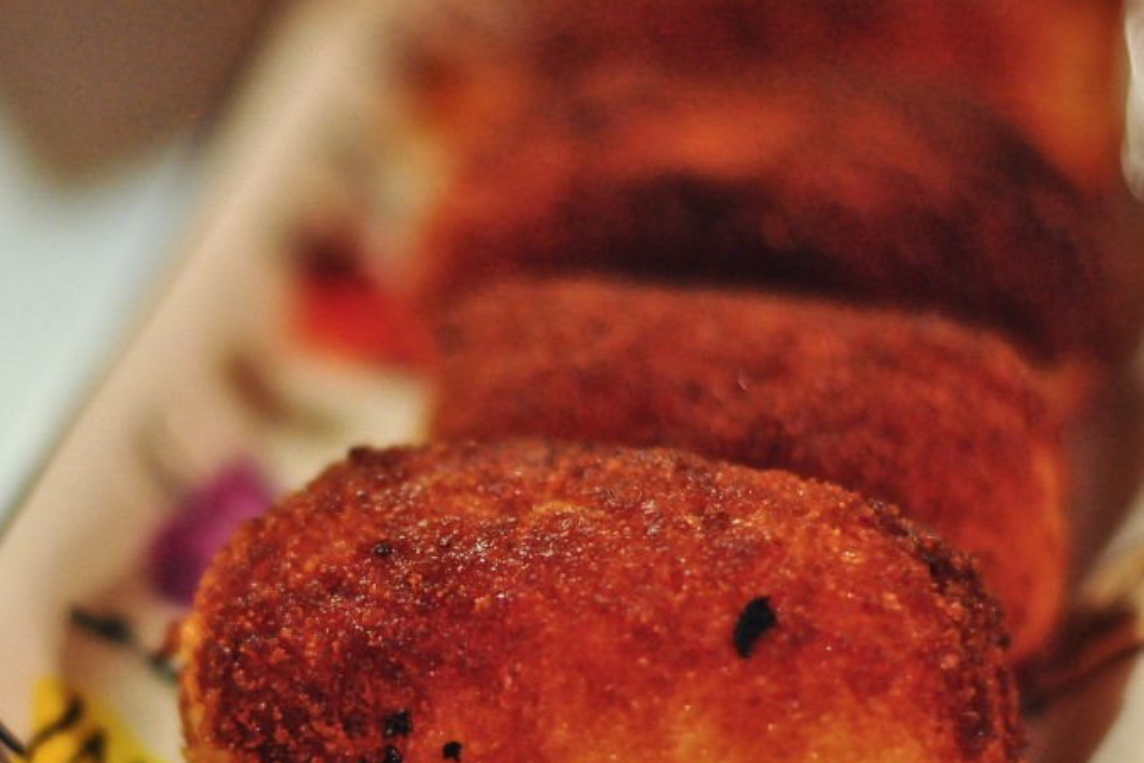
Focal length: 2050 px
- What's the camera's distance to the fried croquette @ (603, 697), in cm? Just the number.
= 16.3
